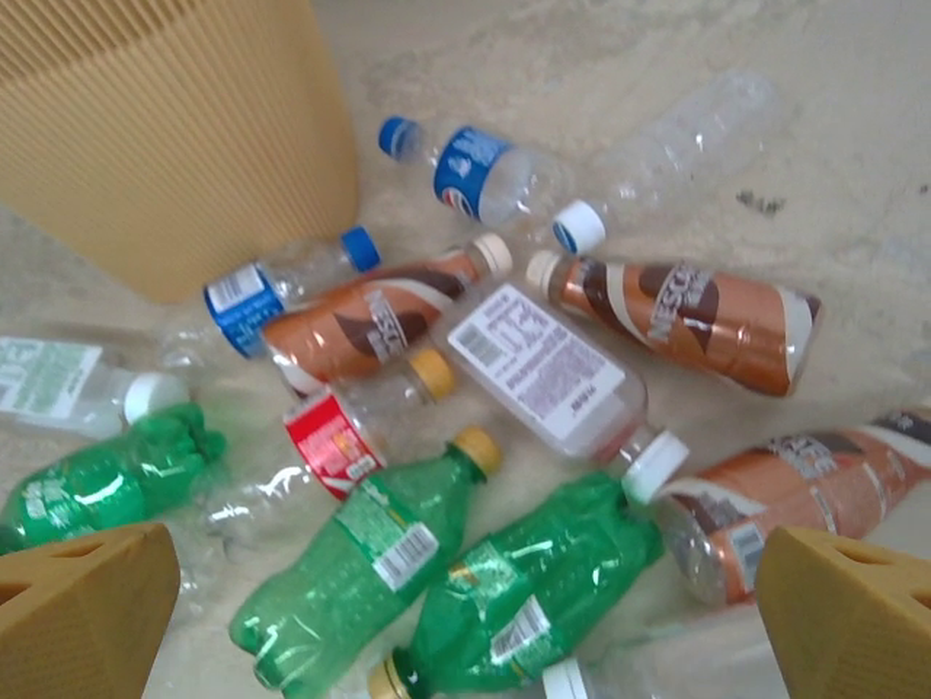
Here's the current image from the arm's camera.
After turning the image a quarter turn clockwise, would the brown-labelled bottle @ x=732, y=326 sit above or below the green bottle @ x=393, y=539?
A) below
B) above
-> A
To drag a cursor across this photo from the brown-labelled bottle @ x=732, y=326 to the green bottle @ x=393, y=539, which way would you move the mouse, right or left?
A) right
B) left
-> B
